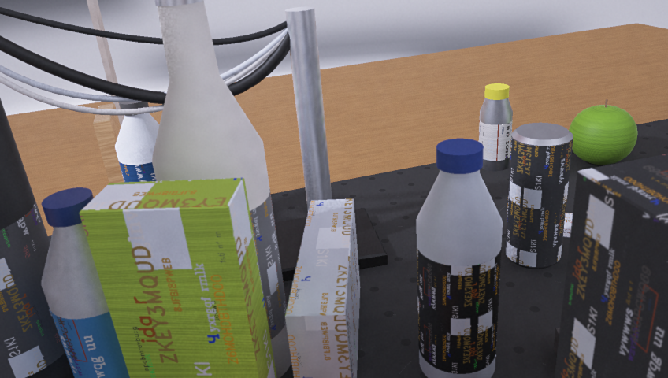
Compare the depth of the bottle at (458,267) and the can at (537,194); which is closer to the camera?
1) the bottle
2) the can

1)

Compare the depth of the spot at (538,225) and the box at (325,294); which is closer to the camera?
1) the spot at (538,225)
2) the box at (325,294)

2)

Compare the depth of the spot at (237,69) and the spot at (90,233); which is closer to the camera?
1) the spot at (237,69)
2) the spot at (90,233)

2)

